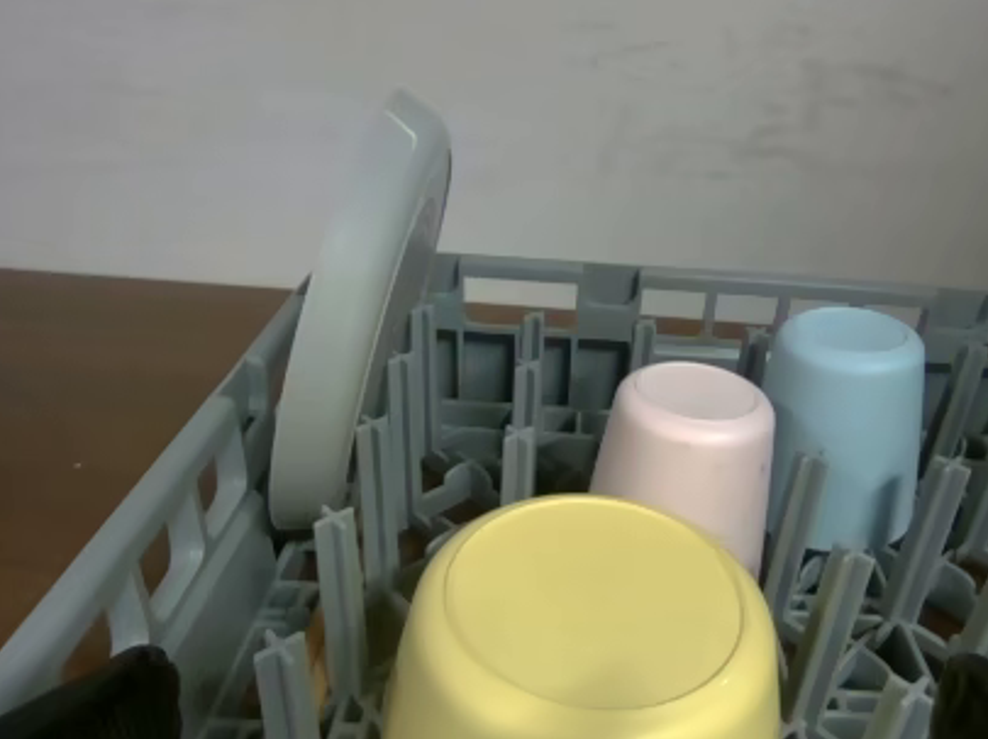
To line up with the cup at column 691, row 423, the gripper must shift right.
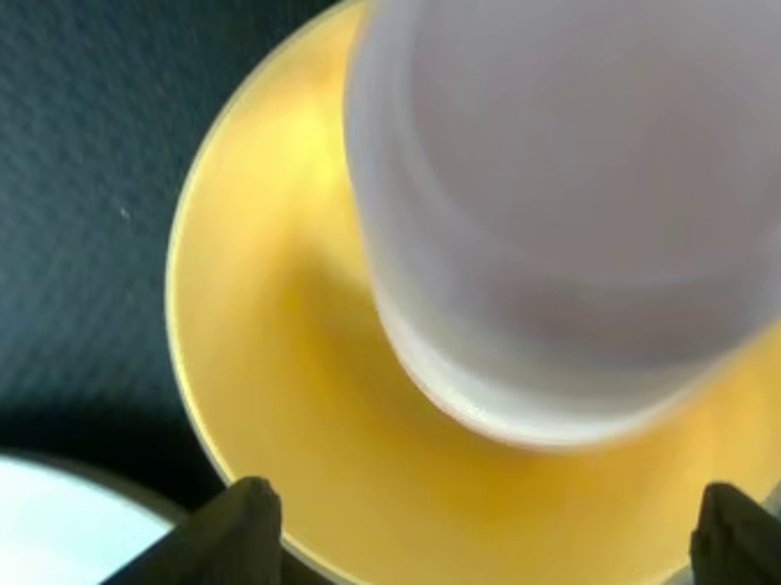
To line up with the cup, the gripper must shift right.
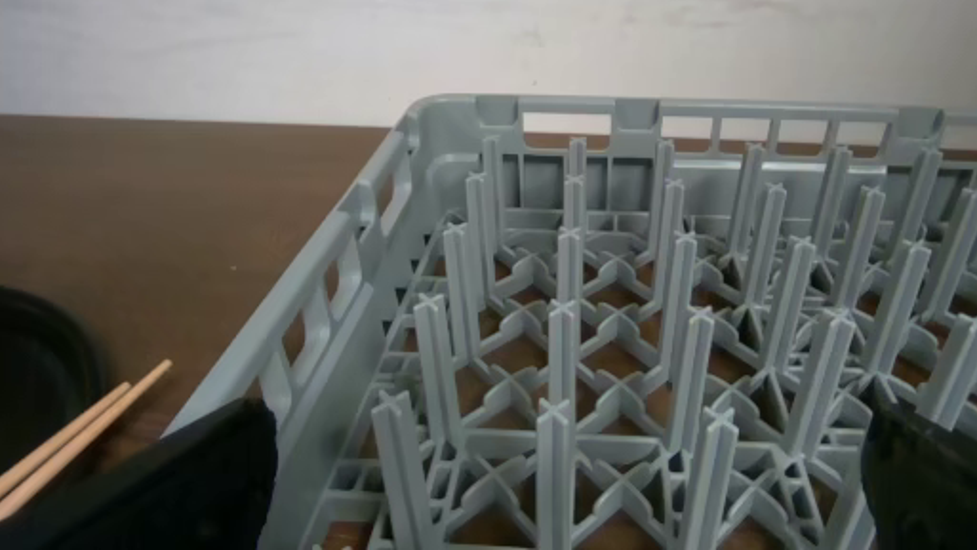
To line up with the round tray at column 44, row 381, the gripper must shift left.
